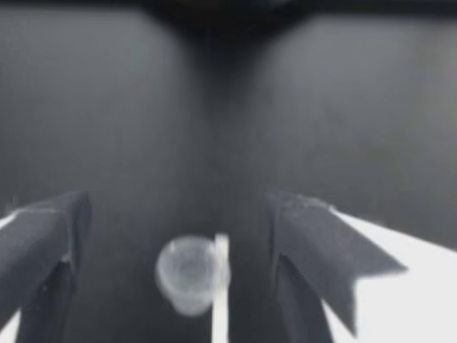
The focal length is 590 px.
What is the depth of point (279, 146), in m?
0.490
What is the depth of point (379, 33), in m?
0.607
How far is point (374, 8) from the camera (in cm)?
64.2
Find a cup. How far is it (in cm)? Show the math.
Pixel: (191, 273)
Endpoints: (168, 244), (212, 298)
Size in the image = √((212 - 168)² + (298 - 244)²) = 70 px
True size ≈ 4.5 cm
Depth = focal length × true size / size in the image = 590 × 4.5 / 70 = 37.9 cm
